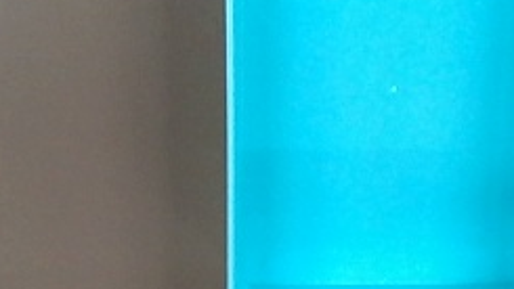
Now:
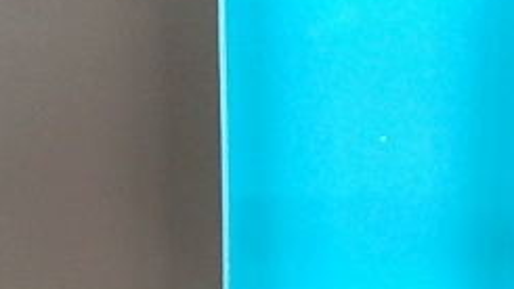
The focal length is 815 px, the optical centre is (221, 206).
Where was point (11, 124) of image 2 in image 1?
[7, 71]
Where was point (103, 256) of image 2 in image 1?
[104, 209]
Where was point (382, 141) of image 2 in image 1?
[394, 91]
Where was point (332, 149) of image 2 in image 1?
[341, 100]
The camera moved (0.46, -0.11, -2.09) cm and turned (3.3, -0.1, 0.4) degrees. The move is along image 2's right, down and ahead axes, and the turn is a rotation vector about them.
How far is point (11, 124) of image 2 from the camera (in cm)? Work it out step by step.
In image 1: (7, 71)
Lens distortion: small
Corrected for the turn = (7, 71) rotated by (-3.3, 0.1, -0.4) degrees = (9, 120)
Shift in y = 120 - 124 = -4 px, too small to triangulate
Estimated depth ≈ 62.0 cm
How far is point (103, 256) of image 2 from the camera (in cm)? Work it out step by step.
In image 1: (104, 209)
Lens distortion: small
Corrected for the turn = (104, 209) rotated by (-3.3, 0.1, -0.4) degrees = (105, 257)
Shift in x = 105 - 103 = 2 px, too small to triangulate
Estimated depth ≈ 63.7 cm
